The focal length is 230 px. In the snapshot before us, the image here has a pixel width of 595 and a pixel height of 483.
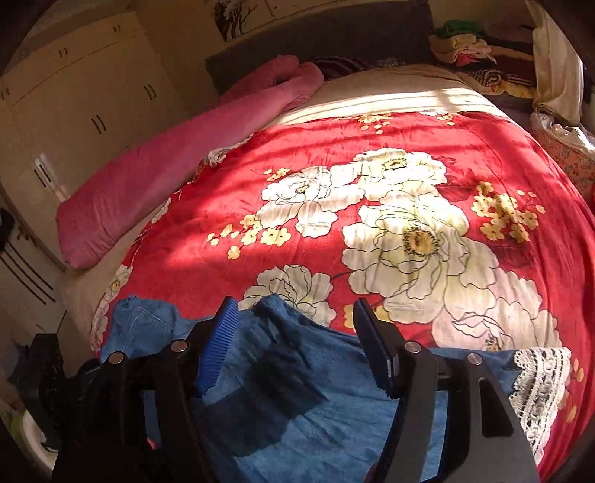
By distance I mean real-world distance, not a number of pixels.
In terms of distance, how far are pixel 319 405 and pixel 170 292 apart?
0.882ft

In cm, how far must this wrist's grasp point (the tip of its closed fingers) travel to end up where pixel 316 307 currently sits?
8.6

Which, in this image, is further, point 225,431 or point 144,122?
point 144,122

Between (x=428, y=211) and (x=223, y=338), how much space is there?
252mm

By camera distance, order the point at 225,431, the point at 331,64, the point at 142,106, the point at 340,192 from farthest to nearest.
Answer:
the point at 142,106 > the point at 331,64 > the point at 340,192 > the point at 225,431

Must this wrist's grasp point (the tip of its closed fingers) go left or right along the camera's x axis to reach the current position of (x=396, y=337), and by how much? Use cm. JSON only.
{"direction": "right", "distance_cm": 4.0}

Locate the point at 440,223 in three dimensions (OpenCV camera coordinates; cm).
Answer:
(16.4, -2.4, 22.1)

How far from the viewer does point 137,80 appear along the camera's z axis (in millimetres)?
1619

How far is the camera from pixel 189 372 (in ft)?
0.219

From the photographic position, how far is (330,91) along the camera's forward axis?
903mm

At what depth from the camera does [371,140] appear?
0.397 m

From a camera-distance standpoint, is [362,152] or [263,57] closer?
[362,152]

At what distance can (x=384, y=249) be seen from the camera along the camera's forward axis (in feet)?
0.742

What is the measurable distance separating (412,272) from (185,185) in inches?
23.48

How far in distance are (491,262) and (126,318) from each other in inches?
16.81

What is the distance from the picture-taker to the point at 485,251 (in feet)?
0.572

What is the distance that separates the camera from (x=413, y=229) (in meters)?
0.229

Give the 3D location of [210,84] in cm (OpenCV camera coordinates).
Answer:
(-94.7, -178.8, 196.2)

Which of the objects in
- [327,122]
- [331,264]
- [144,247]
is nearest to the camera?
[331,264]

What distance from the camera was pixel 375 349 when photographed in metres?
0.082

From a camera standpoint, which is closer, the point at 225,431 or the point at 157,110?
the point at 225,431

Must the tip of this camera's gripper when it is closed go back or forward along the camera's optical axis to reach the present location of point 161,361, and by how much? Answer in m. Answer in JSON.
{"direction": "back", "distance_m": 0.064}

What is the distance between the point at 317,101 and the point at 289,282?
86.2 cm

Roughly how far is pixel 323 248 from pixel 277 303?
89 mm

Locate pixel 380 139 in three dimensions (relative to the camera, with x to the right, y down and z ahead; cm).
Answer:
(16.6, -20.4, 38.9)

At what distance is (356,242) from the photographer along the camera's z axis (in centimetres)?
24.5

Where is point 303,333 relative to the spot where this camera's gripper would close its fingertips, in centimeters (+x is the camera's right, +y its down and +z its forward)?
(0.5, 3.1, 3.6)
